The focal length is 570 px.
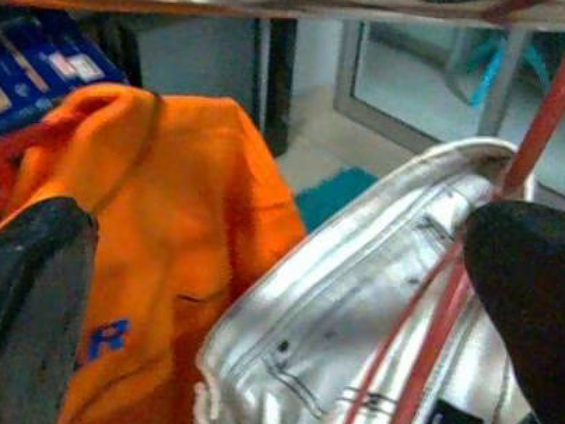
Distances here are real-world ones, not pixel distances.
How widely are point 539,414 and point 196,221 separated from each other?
0.758ft

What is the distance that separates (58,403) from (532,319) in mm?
70

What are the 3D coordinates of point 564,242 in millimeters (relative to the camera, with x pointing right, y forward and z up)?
(39, 82, -4)

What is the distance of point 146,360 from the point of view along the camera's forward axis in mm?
300

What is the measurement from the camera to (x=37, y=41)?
101.4 cm

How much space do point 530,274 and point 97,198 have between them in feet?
0.627

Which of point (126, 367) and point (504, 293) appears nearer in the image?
point (504, 293)

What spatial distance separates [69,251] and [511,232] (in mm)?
68

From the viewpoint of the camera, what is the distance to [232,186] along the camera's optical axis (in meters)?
0.321

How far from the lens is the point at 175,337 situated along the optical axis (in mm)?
310

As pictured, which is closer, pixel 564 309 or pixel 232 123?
pixel 564 309

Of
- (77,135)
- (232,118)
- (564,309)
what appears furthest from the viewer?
(232,118)

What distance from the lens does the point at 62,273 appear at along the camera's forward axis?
0.081 metres

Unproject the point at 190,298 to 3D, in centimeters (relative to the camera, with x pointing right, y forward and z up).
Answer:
(-5.0, 31.0, -4.7)

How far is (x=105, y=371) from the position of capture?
280 mm

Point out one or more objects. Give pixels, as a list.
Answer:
- red hanger [558,97]

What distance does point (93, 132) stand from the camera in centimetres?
22.7

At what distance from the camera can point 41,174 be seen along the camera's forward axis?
0.708ft
